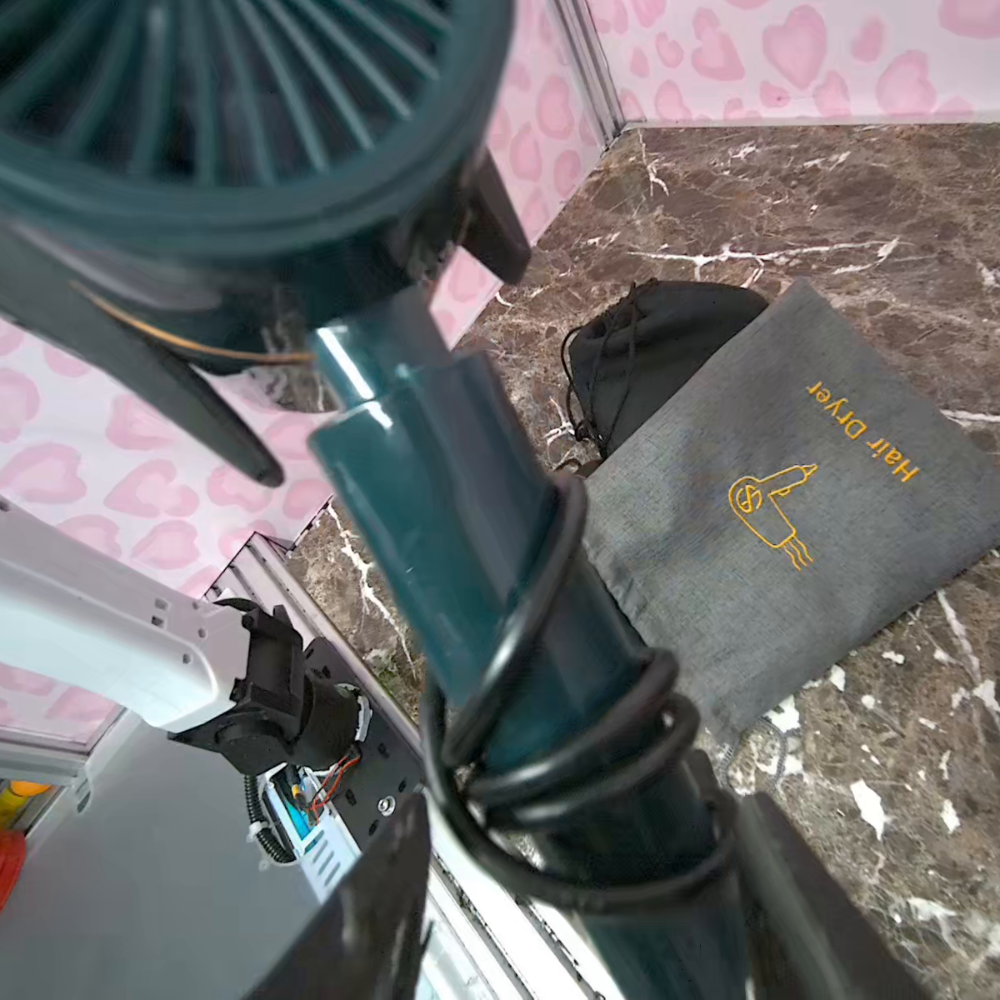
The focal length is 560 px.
Give the straight-line distance between the grey pouch seen at 798,497 and the tool tip. Answer in cm. Answer in JSON. -> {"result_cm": 33.1}
